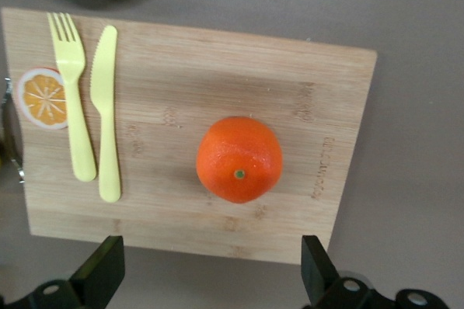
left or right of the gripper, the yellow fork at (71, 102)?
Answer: Left
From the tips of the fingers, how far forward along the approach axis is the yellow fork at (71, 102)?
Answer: 118 mm
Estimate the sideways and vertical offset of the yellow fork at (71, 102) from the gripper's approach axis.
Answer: Left 138 mm, up 76 mm
